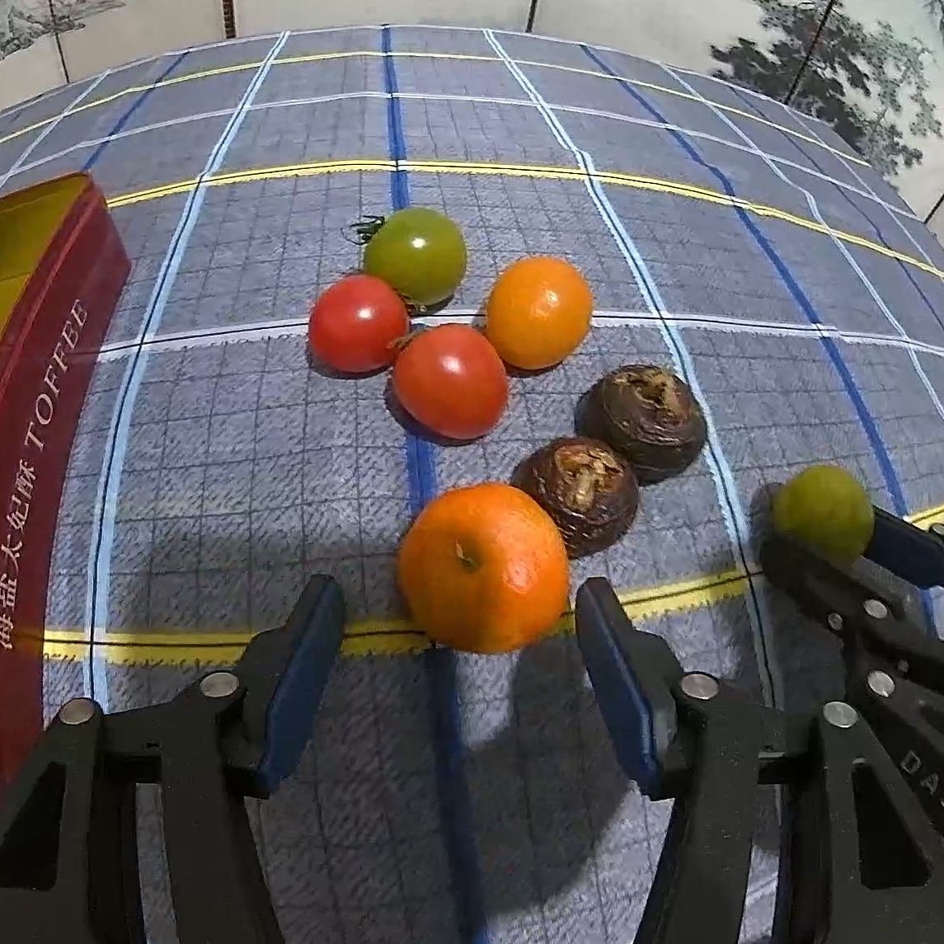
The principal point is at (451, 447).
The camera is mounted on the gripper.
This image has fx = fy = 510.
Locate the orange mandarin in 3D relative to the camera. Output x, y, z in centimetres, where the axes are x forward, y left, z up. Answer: (10.5, -0.6, -2.4)
